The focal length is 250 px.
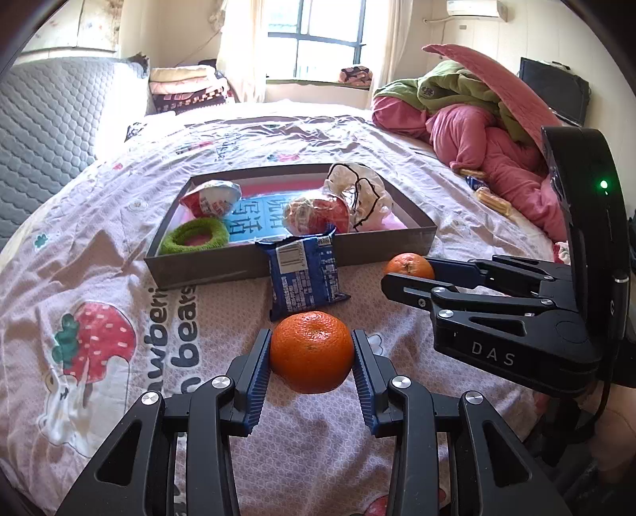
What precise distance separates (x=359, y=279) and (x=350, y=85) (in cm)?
308.7

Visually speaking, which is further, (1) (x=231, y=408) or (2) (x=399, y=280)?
(2) (x=399, y=280)

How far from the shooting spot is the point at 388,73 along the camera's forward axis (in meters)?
2.095

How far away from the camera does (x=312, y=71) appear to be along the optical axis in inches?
103.24

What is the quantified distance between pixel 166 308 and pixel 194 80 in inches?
75.86

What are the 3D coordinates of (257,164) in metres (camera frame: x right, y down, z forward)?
(-0.114, -0.218, 0.455)

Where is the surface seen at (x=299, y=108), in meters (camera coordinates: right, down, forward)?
(-0.078, -0.889, 1.120)

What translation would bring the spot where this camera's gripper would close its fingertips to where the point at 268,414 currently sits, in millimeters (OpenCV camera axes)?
(-29, 56, 5)

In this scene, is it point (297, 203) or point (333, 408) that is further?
point (297, 203)

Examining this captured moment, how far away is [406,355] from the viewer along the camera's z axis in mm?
172

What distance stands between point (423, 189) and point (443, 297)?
1.296ft

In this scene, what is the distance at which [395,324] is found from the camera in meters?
0.194

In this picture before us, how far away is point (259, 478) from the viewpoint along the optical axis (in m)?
0.103

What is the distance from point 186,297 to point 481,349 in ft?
0.710

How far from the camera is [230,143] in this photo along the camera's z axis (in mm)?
553

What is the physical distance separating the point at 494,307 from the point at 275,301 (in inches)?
5.98

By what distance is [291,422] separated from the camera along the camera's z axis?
0.132 m

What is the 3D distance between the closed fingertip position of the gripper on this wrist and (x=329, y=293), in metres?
0.065

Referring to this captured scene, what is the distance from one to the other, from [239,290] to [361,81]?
3181 millimetres

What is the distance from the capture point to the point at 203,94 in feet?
4.389

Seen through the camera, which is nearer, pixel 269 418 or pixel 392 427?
pixel 392 427

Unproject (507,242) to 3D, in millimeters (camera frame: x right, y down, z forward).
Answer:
(303, -47, 296)

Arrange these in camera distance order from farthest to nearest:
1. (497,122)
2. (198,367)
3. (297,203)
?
(497,122), (297,203), (198,367)

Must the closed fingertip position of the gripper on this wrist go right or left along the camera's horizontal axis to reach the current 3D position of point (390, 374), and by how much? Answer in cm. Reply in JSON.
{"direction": "right", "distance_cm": 2.8}

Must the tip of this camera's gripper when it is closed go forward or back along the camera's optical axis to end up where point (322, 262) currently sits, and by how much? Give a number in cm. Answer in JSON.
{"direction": "forward", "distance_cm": 6.2}

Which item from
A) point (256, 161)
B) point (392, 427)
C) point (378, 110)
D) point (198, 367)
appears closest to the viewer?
point (392, 427)

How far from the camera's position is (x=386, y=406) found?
69mm
